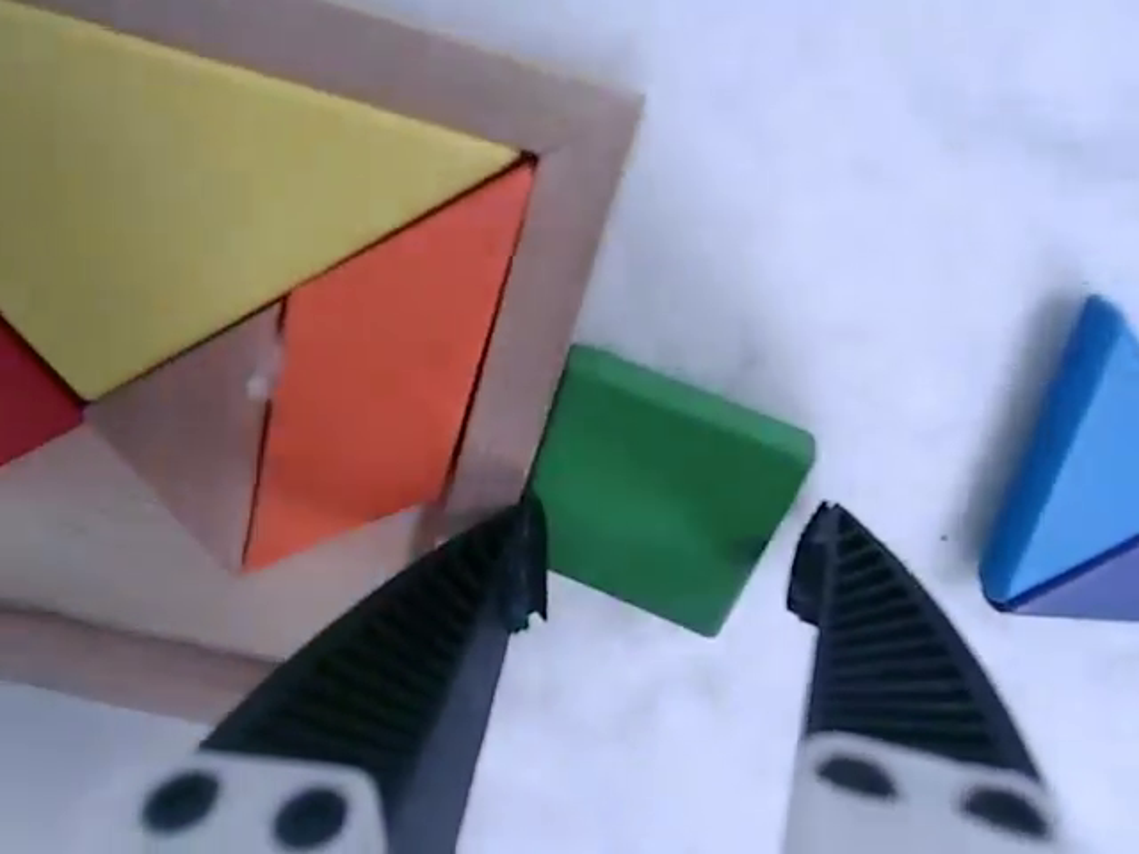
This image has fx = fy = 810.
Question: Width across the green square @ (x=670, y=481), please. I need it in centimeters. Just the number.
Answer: 3.9

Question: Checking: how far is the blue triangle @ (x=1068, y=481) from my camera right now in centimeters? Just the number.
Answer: 12.1

